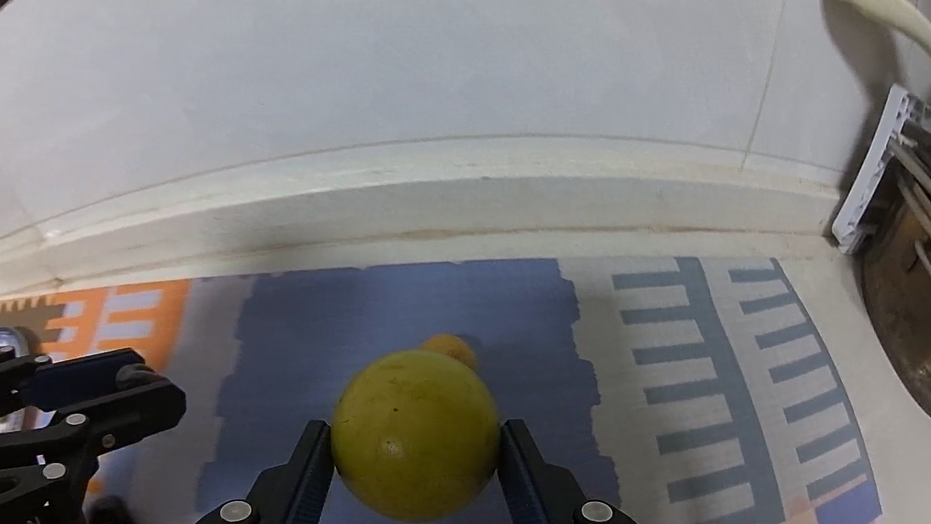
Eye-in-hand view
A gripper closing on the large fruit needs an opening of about 4.6 cm.
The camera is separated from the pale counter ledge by 26.2 cm.
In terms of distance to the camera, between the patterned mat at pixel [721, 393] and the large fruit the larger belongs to the patterned mat.
